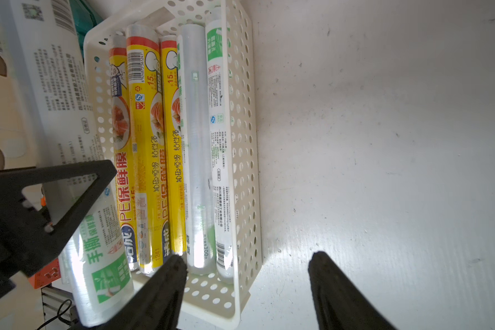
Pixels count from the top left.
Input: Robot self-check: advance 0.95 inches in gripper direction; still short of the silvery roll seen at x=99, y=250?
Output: Yes
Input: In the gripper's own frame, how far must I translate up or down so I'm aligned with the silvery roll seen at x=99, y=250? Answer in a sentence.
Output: The TCP, moving up or down in the tool frame to center on the silvery roll seen at x=99, y=250, needs to go 2.2 inches down.
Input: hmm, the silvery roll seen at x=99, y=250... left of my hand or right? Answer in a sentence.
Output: Relative to the gripper, the silvery roll seen at x=99, y=250 is on the left.
